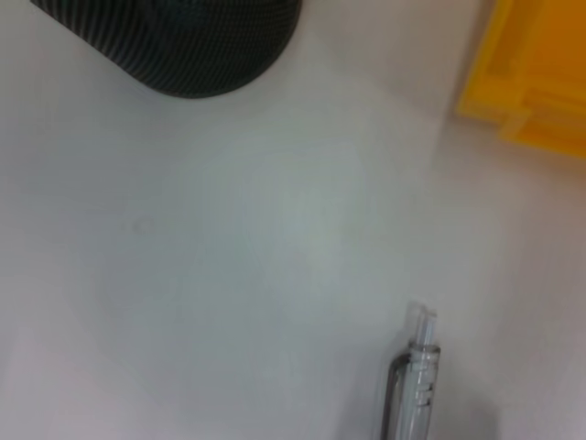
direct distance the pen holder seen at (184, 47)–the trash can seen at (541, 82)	0.097 m.
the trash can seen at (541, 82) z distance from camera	0.135 m.
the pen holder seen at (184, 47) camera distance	0.161 m.
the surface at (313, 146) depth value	0.201 m.
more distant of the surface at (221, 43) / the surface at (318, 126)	The surface at (318, 126).
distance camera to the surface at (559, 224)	0.191 m.
